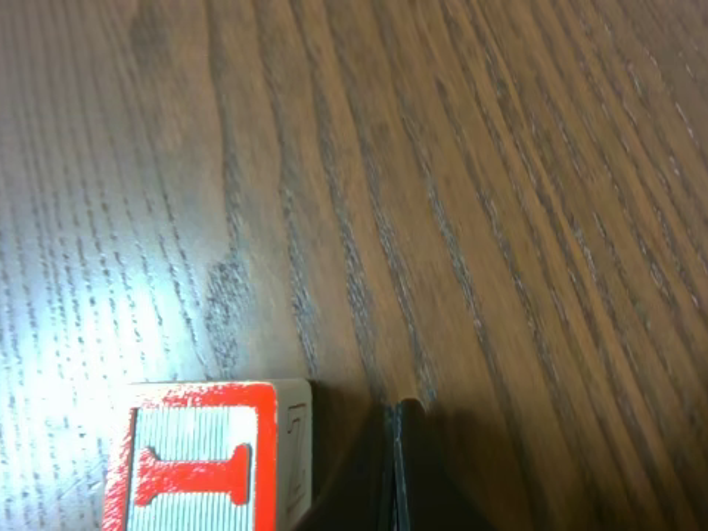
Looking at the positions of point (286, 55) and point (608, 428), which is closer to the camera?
point (608, 428)

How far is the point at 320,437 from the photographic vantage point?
11.1cm

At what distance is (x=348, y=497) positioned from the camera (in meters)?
0.063

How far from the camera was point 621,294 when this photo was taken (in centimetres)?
11.0

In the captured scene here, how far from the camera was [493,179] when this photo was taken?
0.120 meters

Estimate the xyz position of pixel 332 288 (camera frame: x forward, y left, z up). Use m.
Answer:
(0.119, 0.005, -0.006)

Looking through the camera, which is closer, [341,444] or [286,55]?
[341,444]

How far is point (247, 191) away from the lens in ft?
0.417

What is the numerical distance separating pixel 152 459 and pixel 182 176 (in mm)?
74

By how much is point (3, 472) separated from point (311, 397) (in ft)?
0.246

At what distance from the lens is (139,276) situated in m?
0.125

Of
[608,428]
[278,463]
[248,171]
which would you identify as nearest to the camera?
[278,463]

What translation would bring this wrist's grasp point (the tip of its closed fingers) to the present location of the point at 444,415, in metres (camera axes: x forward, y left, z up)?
(0.014, -0.015, 0.000)

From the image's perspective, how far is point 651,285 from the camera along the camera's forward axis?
11.0cm

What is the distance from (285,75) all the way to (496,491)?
118mm

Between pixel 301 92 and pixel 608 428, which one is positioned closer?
pixel 608 428

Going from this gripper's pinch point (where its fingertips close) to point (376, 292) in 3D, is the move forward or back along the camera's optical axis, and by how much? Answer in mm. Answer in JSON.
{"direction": "forward", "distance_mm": 22}

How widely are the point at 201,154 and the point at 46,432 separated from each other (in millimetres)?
78

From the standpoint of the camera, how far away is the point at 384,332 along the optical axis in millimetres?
115

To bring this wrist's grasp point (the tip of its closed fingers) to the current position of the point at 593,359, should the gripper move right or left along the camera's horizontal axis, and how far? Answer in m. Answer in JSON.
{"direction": "right", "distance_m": 0.049}

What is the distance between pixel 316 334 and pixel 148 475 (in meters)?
0.046

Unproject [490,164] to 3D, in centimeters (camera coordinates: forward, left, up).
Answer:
(12.1, -3.5, 2.6)

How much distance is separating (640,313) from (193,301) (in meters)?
0.108

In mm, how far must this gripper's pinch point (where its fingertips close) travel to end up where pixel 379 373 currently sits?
20

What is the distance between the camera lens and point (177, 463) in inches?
3.26

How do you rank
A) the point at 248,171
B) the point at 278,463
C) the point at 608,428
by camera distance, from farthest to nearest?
the point at 248,171 > the point at 608,428 > the point at 278,463

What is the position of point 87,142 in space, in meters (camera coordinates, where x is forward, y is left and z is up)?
(0.136, 0.073, 0.034)
